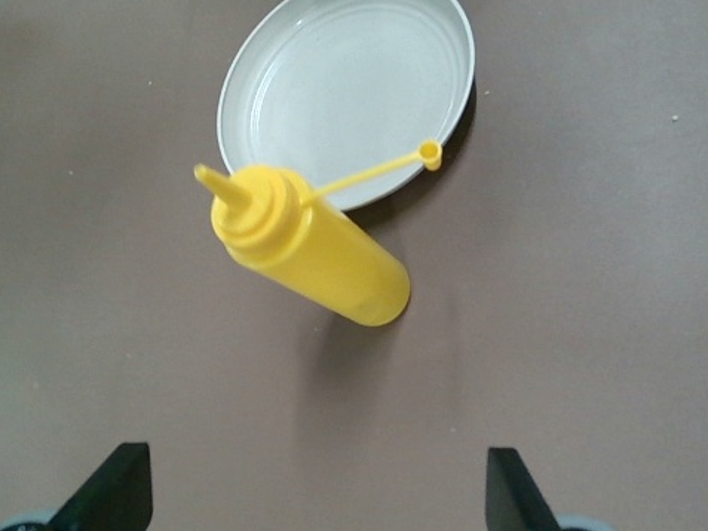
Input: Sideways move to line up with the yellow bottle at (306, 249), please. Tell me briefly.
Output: Roughly 0.013 meters left for the yellow bottle at (306, 249).
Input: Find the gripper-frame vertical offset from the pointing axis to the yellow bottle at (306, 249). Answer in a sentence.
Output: I'd say 0.049 meters up.
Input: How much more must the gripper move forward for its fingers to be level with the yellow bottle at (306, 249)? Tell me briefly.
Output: 0.096 meters more.
